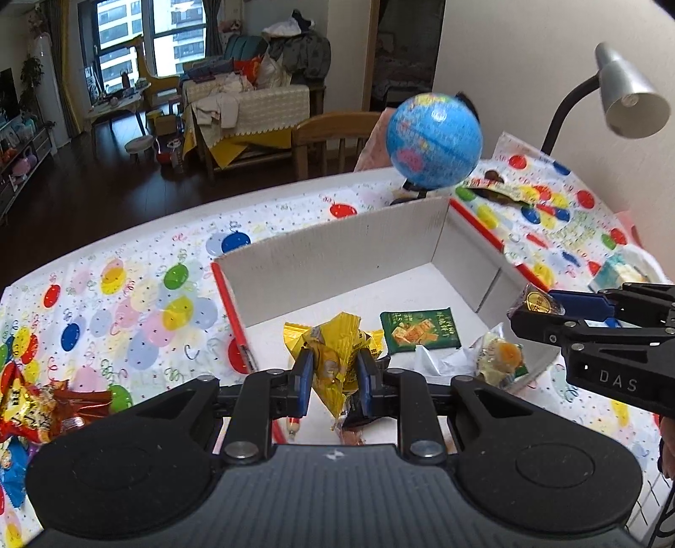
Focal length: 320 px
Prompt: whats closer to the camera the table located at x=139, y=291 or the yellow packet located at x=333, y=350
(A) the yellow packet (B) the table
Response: A

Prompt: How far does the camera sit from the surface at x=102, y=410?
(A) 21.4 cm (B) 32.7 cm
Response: A

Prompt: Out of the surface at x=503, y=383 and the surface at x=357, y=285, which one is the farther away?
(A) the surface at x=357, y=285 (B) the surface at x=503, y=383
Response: A

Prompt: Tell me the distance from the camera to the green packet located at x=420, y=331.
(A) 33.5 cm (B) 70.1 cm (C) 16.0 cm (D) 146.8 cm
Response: A

